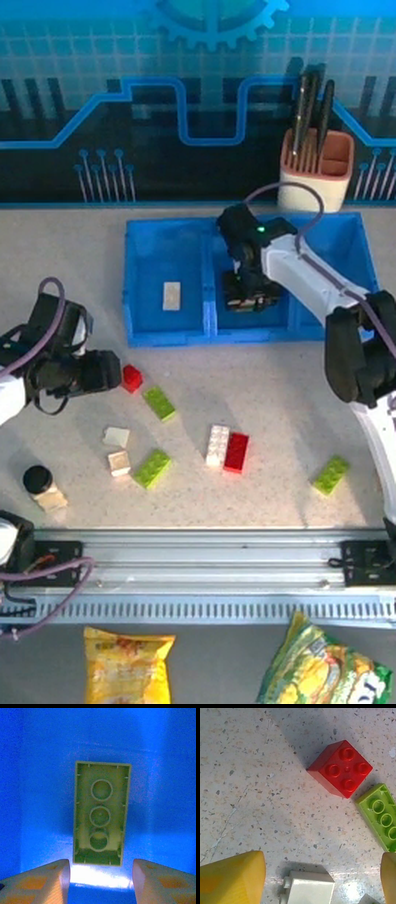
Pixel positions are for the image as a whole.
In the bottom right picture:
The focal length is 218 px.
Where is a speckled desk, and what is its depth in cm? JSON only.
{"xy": [208, 734], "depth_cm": 16.7}
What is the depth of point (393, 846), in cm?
20.9
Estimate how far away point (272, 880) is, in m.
0.188
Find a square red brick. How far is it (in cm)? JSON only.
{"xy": [342, 768], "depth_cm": 15.9}
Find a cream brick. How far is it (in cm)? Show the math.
Location: (309, 893)
Endpoints: (284, 891), (331, 896)
Span in the image = √((331 − 284)² + (896 − 891)²) = 47 px
Real span ≈ 4.1 cm
Depth = focal length × real span ÷ span in the image = 218 × 4.1 ÷ 47 = 19.0 cm
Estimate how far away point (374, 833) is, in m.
0.204
